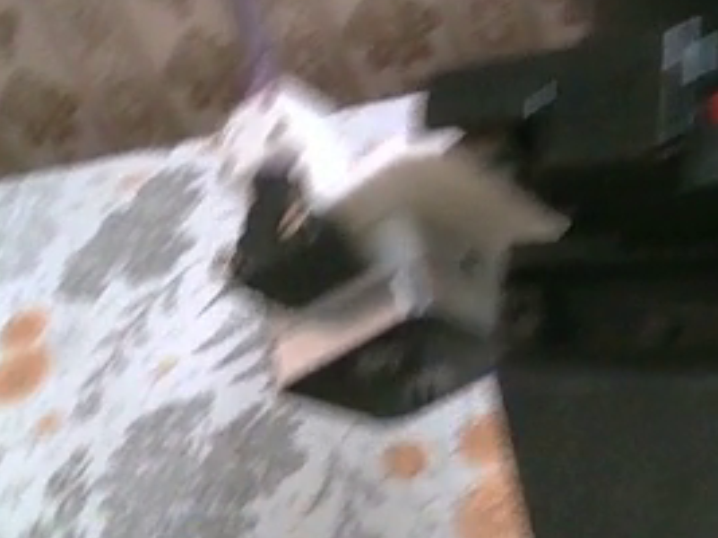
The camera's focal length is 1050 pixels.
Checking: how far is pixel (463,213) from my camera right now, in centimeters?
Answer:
19.3 centimeters or so.
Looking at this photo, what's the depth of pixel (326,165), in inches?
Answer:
Somewhere near 7.9 inches.
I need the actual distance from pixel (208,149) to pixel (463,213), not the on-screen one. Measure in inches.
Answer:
My estimate is 22.1 inches.
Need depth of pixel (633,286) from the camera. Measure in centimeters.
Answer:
The depth is 15.4 centimeters.
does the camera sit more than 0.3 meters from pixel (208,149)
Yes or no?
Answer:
yes
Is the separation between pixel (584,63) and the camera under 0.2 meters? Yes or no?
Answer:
yes
